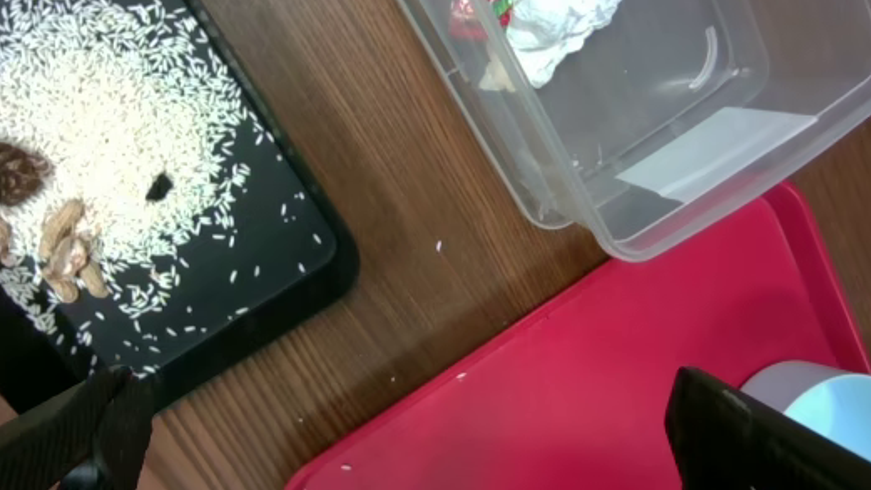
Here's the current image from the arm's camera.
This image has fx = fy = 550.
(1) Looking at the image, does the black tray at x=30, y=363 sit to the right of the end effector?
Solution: no
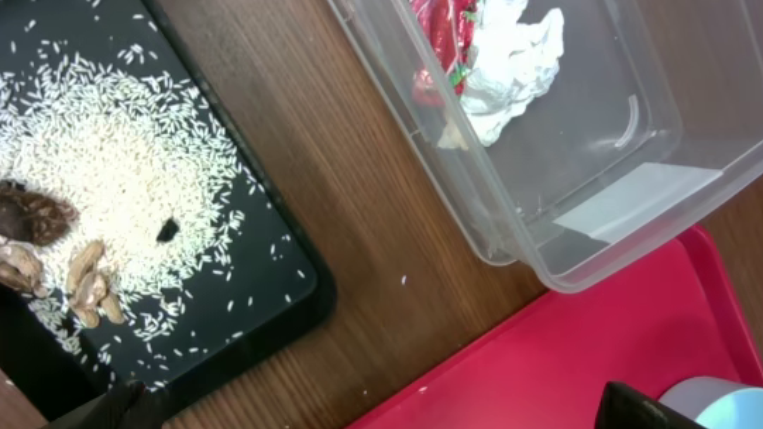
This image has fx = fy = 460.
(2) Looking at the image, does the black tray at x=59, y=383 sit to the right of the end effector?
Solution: no
